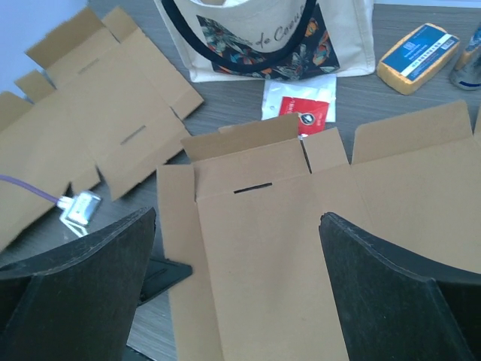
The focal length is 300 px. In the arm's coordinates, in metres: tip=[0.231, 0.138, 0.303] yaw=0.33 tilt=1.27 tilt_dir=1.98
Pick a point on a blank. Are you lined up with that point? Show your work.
Blank: at (301, 248)
Spot straight below the gripper: (288, 270)
Offset right in the image: about 0.019 m
Offset up in the image: about 0.030 m
Image right, in the arm's axes = (cos(yaw), sin(yaw)) = (cos(0.33), sin(0.33)) = (0.946, 0.324)
Image up, in the arm's axes = (-sin(yaw), cos(yaw)) = (-0.324, 0.946)
Move = offset right * image right + offset up * image up = 0.019 * (0.946, 0.324) + 0.030 * (-0.324, 0.946) = (0.008, 0.035) m
Target = tip + move = (0.231, 0.138) + (0.008, 0.035) = (0.239, 0.173) m
Distance to move = sqrt(0.008^2 + 0.035^2) = 0.036 m
Lined up (within 0.02 m)? 0.036 >= 0.02, so no
